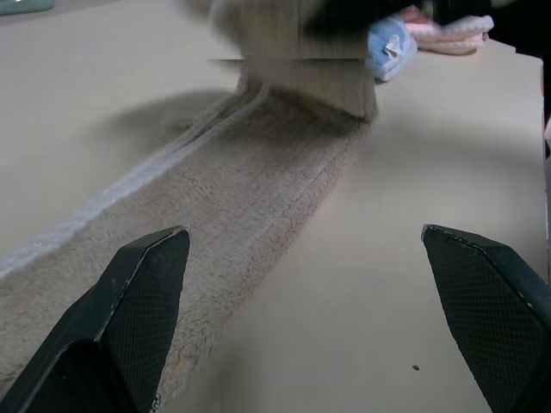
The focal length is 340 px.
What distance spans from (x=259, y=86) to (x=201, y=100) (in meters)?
0.052

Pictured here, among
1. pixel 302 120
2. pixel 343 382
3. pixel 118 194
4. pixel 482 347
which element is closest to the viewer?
pixel 482 347

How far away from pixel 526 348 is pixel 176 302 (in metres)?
0.076

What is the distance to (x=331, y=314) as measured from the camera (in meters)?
0.158

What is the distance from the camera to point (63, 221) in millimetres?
178

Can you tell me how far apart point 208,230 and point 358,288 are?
0.275ft

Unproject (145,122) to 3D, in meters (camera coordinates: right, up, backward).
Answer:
(-0.099, 0.065, -0.257)

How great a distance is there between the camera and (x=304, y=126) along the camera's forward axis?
271 mm

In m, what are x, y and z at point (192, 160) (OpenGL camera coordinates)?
(-0.055, 0.031, -0.226)

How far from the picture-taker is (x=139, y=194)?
0.198 metres

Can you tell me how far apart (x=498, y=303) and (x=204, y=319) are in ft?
0.372

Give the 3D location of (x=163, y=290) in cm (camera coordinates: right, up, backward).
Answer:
(-2.6, -1.9, -7.9)

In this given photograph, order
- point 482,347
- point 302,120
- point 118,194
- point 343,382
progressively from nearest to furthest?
point 482,347
point 343,382
point 118,194
point 302,120

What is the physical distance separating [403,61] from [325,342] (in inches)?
13.52

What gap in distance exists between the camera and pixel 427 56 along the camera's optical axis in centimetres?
45.0

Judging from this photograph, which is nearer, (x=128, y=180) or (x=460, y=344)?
(x=460, y=344)

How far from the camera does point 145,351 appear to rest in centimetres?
6.8

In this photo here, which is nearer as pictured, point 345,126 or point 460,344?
point 460,344

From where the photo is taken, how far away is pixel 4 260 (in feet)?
0.516

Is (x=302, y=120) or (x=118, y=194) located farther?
(x=302, y=120)

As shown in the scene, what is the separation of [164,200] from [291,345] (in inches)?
4.24

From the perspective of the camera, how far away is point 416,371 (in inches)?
5.25

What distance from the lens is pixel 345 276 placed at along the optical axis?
17.4 centimetres
